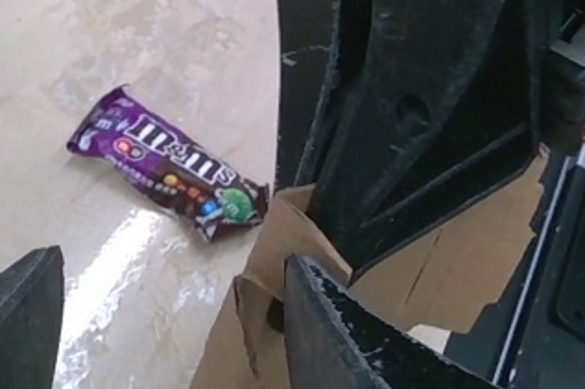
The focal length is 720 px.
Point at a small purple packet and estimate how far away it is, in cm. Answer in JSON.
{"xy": [152, 152], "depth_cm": 43.1}
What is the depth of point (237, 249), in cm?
43.6
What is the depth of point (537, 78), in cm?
14.6
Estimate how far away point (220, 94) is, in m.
0.490
